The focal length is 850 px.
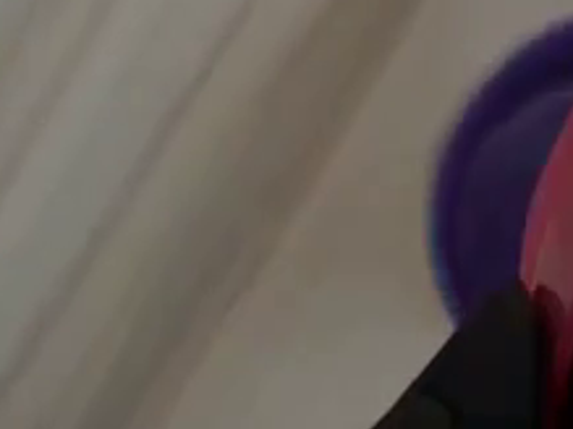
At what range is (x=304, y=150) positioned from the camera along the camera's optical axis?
11.27 inches

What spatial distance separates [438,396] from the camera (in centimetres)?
7.2

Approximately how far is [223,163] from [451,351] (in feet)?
0.69

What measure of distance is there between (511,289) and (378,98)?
19.2cm

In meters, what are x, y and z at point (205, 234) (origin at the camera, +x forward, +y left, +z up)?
(0.288, 0.025, -0.006)

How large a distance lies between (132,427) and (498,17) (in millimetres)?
181

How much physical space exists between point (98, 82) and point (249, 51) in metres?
0.05

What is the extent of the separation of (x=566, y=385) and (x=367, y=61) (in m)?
0.22

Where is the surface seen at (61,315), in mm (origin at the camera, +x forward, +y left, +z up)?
(292, 69, -32)

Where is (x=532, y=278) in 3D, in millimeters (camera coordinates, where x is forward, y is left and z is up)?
(104, -31, -8)

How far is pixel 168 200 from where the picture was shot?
0.29 metres

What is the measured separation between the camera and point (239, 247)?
11.32 inches

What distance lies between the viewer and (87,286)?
291mm

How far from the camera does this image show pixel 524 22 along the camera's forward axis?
0.918 feet

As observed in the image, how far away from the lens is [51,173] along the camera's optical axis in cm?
29.3

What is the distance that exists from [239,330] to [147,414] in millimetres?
39

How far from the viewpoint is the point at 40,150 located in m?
0.29

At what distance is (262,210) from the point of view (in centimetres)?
28.7
